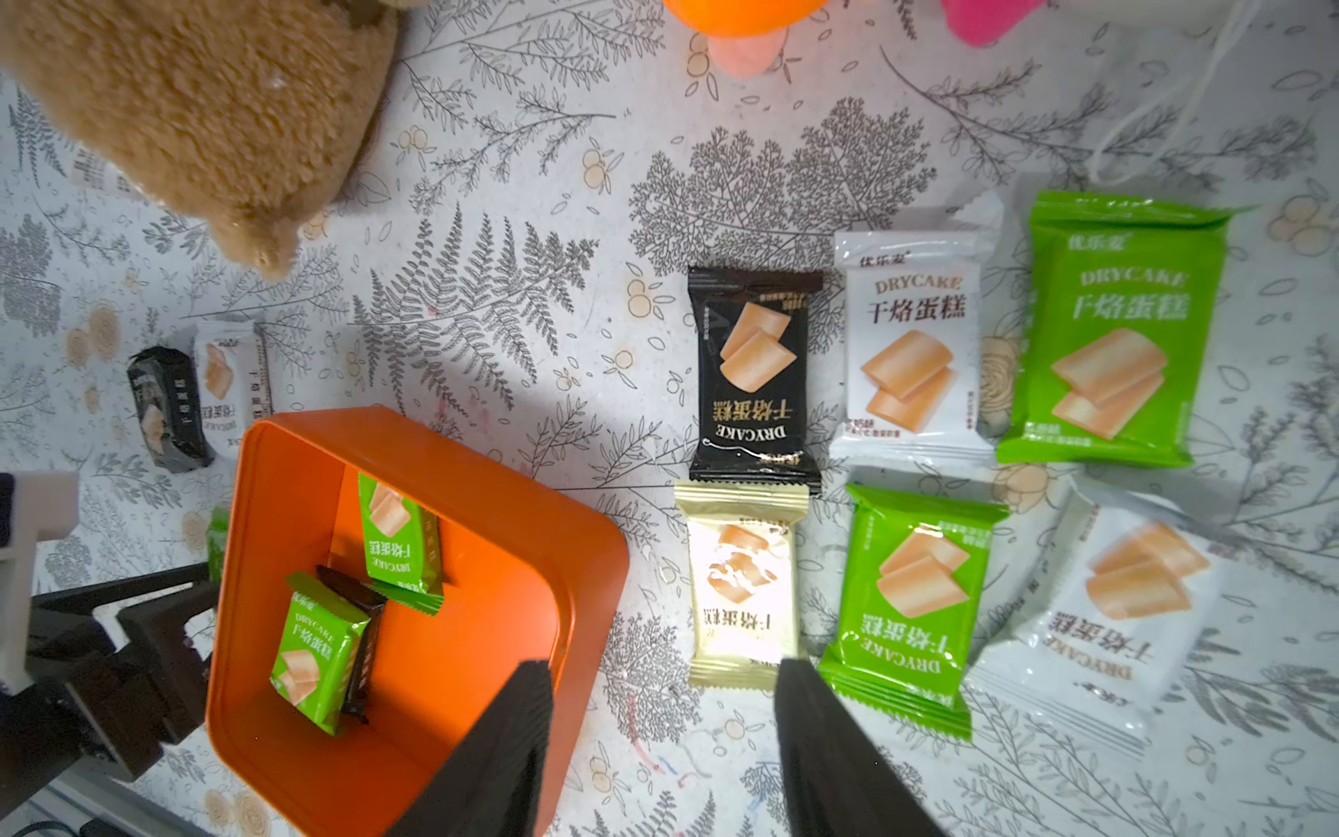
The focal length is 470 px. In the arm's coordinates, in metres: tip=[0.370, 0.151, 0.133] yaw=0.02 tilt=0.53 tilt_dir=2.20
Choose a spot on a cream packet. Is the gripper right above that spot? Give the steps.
Cream packet: at (739, 587)
Where the gripper would land: (742, 545)
Error right in the picture ≈ -0.001 m
Error up in the picture ≈ -0.017 m
Picture right, in the arm's axes = (cos(yaw), sin(yaw)) = (cos(0.02), sin(0.02)) = (1.000, 0.020)
Picture up, in the arm's axes = (-sin(yaw), cos(yaw)) = (-0.020, 1.000)
Move = error right * picture right + error up * picture up = -0.001 * (1.000, 0.020) + (-0.017) * (-0.020, 1.000) = (-0.001, -0.017) m
New position = tip + move = (0.370, 0.151) + (-0.001, -0.017) = (0.369, 0.134) m
Distance to move = sqrt((-0.001)^2 + (-0.017)^2) = 0.017 m
Lined up (within 0.02 m)? 0.017 < 0.02, so yes
